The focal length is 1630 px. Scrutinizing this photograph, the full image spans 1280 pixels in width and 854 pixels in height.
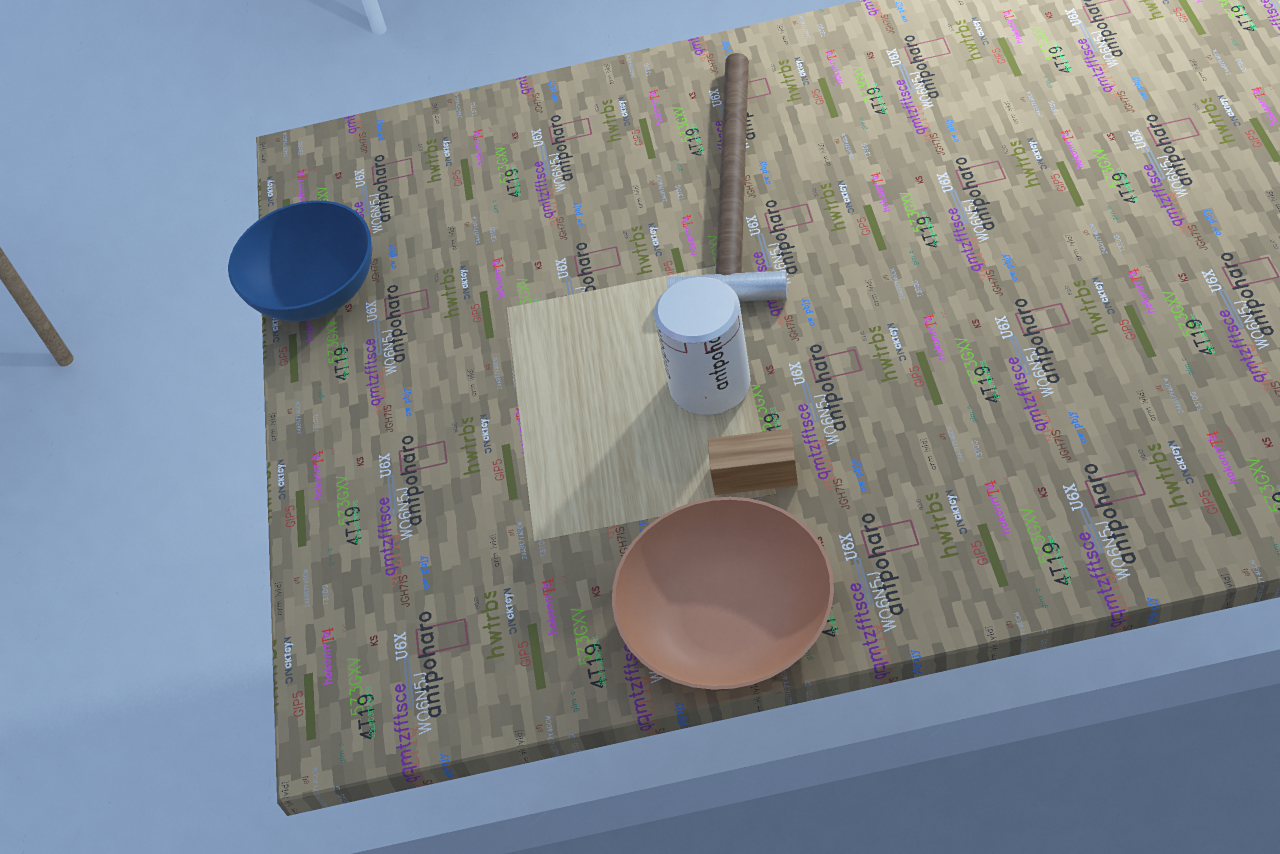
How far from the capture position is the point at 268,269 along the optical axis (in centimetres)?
163.2

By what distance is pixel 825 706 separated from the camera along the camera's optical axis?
220.0 cm

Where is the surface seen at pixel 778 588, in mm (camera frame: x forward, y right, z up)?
(1340, 114, -133)

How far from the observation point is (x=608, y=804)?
3.035 feet

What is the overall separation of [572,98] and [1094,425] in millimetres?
673

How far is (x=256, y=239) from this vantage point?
1624mm

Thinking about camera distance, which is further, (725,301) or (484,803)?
(484,803)

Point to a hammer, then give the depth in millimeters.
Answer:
(734, 196), 1585 millimeters

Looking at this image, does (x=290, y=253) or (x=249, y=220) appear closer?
(x=290, y=253)

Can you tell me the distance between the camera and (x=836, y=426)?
4.709ft

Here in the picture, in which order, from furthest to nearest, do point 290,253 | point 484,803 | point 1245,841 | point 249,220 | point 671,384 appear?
1. point 249,220
2. point 484,803
3. point 290,253
4. point 671,384
5. point 1245,841

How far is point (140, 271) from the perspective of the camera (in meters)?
2.894

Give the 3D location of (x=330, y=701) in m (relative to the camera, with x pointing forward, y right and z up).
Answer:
(1.343, -0.255, -0.226)

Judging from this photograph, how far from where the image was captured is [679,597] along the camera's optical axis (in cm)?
134.9

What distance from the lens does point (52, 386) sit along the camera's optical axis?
108.60 inches

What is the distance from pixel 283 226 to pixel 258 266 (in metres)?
0.048

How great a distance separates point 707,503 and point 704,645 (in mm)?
119

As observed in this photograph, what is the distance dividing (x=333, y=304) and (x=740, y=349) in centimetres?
40.8

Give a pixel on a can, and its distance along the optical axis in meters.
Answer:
[703, 345], 1.379 meters
